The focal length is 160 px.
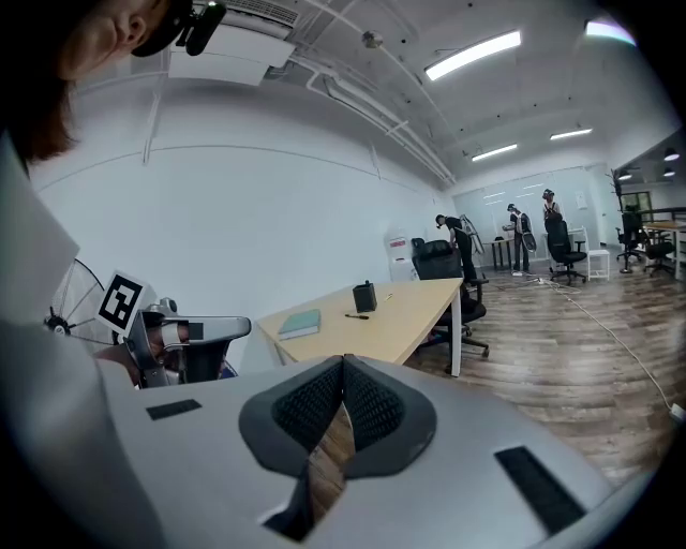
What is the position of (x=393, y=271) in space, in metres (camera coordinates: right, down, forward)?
(0.644, -0.024, 2.013)

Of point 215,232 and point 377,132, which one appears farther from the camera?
point 377,132

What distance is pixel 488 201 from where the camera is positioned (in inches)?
132.42

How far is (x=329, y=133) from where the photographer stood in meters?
1.619

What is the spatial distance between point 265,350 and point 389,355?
99.3 centimetres

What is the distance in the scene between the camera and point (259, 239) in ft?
3.586

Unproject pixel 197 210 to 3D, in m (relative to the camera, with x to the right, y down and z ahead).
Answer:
(-0.962, -0.417, 0.816)

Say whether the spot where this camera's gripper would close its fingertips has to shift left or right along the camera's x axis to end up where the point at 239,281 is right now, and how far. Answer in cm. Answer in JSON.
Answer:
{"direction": "left", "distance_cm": 69.3}

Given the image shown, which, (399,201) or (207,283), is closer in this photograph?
(207,283)

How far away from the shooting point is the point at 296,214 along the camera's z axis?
129.1cm

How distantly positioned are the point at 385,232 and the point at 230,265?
1788 mm

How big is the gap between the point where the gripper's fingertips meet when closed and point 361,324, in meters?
0.530

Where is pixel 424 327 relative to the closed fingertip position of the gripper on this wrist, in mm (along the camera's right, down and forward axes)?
(260, 115, 353)

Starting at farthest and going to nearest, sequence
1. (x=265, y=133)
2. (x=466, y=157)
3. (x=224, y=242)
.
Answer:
(x=466, y=157)
(x=265, y=133)
(x=224, y=242)

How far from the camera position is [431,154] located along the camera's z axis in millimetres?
2531

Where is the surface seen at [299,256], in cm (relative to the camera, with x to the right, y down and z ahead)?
(-35.6, -13.7, 128.5)

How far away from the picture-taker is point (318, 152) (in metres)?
1.492

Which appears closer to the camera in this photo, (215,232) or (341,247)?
(215,232)

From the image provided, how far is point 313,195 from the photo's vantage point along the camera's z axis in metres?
1.414

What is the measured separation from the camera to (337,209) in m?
1.582

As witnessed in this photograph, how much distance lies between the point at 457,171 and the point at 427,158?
86.37 inches

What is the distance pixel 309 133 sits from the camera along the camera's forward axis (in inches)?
56.28

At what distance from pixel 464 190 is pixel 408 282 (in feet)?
15.675

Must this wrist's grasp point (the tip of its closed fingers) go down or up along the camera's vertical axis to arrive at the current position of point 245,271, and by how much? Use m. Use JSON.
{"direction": "up", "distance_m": 0.066}

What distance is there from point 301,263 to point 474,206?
5086mm

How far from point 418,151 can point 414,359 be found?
3.252 meters

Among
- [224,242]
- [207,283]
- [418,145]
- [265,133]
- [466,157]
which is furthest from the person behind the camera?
[466,157]
